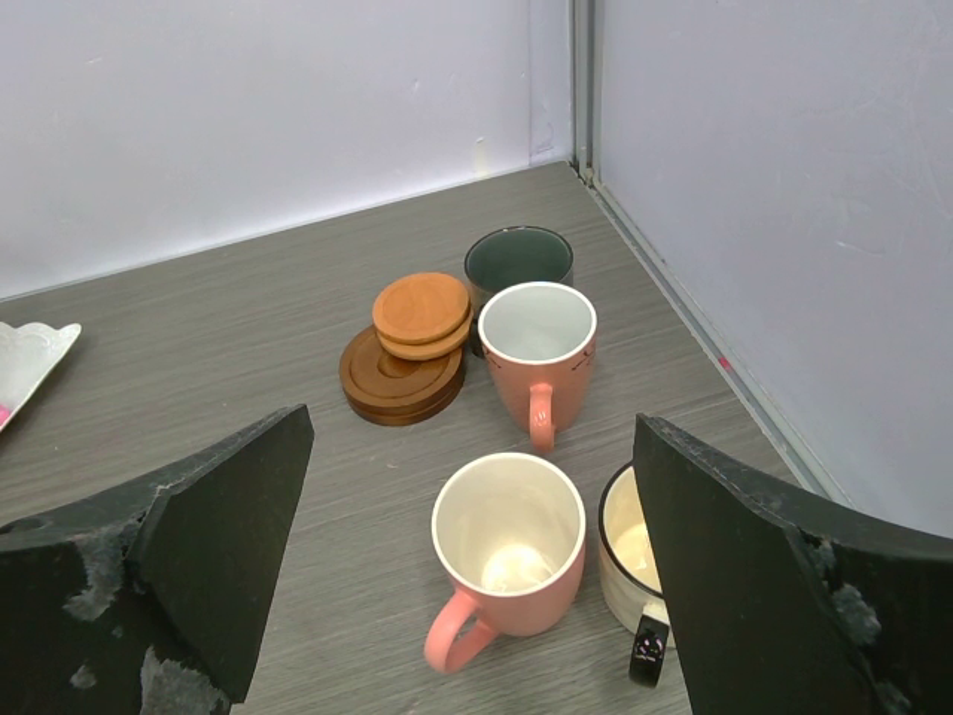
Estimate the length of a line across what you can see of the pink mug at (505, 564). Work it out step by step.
Real size ≈ 9.8 cm
Endpoints: (502, 632), (512, 454)
Apparent size = √((512 - 502)² + (632 - 454)²) = 178 px
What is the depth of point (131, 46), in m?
0.576
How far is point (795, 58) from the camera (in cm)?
37.2
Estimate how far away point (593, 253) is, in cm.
60.9
